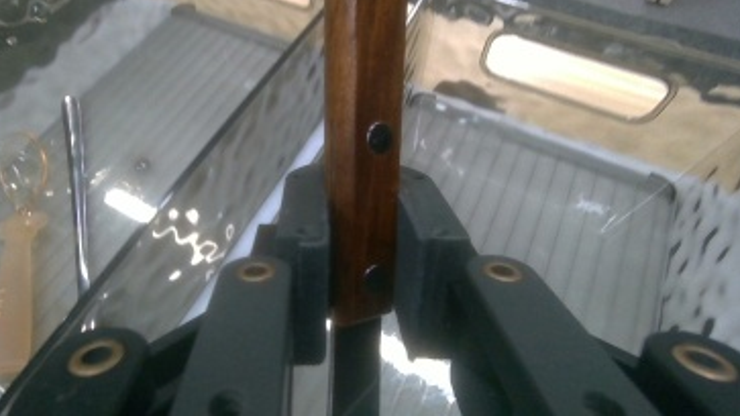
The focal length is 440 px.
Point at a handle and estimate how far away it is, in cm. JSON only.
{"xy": [5, 353], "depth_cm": 19.1}
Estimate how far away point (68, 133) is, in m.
0.268
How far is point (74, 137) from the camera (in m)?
0.266
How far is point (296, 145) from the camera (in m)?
0.245
